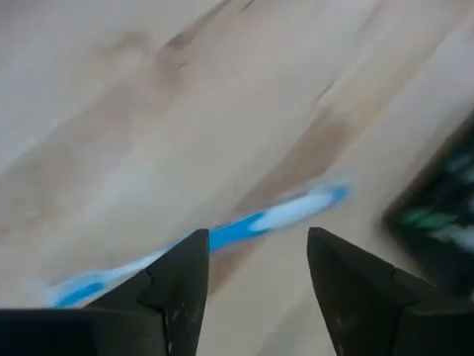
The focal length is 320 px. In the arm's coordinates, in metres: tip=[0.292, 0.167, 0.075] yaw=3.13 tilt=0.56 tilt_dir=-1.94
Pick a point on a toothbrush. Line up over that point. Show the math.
Toothbrush: pixel (282, 216)
Going straight down, the gripper lands at: (219, 237)
Offset right in the image ≈ 0.042 m
Offset up in the image ≈ 0.013 m
Image right, in the arm's axes = (cos(yaw), sin(yaw)) = (cos(3.13), sin(3.13)) = (-1.000, 0.012)
Image up, in the arm's axes = (-sin(yaw), cos(yaw)) = (-0.012, -1.000)
Move = offset right · image right + offset up · image up = 0.042 · (-1.000, 0.012) + 0.013 · (-0.012, -1.000) = (-0.042, -0.012) m
Goal = tip + move = (0.292, 0.167) + (-0.042, -0.012) = (0.250, 0.155) m
Length of the move = √((-0.042)² + (-0.012)²) = 0.044 m
Lined up before the move (within 0.02 m)? 0.044 ≥ 0.02, so no
